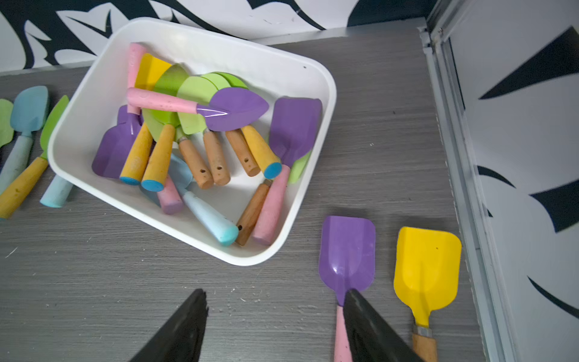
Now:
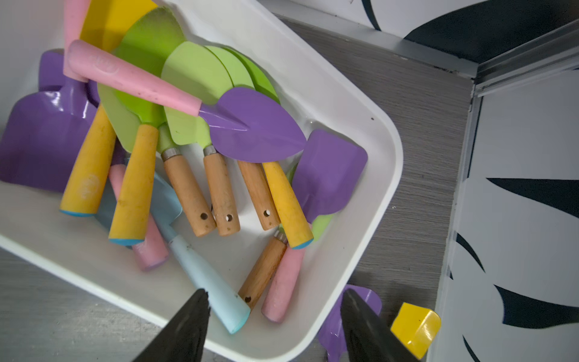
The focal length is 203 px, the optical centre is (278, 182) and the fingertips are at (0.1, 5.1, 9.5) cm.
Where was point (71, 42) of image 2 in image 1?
[128, 88]
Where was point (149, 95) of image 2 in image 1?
[166, 106]
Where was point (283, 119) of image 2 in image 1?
[251, 97]
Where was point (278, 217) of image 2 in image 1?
[253, 158]
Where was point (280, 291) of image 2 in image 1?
[263, 216]
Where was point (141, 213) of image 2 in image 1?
[160, 167]
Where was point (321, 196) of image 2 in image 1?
[295, 147]
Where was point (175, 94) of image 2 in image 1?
[181, 101]
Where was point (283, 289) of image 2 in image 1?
[265, 214]
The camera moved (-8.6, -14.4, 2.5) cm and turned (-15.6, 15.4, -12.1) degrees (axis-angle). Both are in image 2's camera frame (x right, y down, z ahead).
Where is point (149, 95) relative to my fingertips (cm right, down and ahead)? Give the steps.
In image 1: (166, 106)
Lens distortion: small
Without the rotation = (166, 106) rotated by (15.6, -15.4, 12.1) degrees = (81, -38)
Parallax in y = -38 − 95 = -133 px
Pixels from centre = -38 − 182 = -220 px
Depth = (focal length × move down − pixels from centre × move ahead) / parallax = (203 × (-14.4) − (-220) × 2.5) / (-133) = (-2923.2 − (-550)) / (-133) = -2373.2 / (-133) = 17.8 cm
Right of the camera ≈ -11.3 cm
Down from the camera ≈ -7.1 cm
Offset = (right, down, depth) − fingertips = (-11.3, -7.1, 17.8) − (0.1, 5.1, 9.5) = (-11.4, -12.2, 8.3) cm
Between the fingers? no
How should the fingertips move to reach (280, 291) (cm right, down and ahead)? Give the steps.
In image 1: (263, 216)
Lens distortion: small
Without the rotation = (263, 216) rotated by (15.6, -15.4, 12.1) degrees = (205, 151)
Parallax in y = 151 − 291 = -140 px
Pixels from centre = 151 − 182 = -31 px
Depth = (focal length × move down − pixels from centre × move ahead) / parallax = (203 × (-14.4) − (-31) × 2.5) / (-140) = (-2923.2 − (-77.5)) / (-140) = -2845.7 / (-140) = 20.3 cm
Right of the camera ≈ 0.2 cm
Down from the camera ≈ 10.2 cm
Offset = (right, down, depth) − fingertips = (0.2, 10.2, 20.3) − (0.1, 5.1, 9.5) = (0.1, 5.1, 10.8) cm
Between the fingers? no
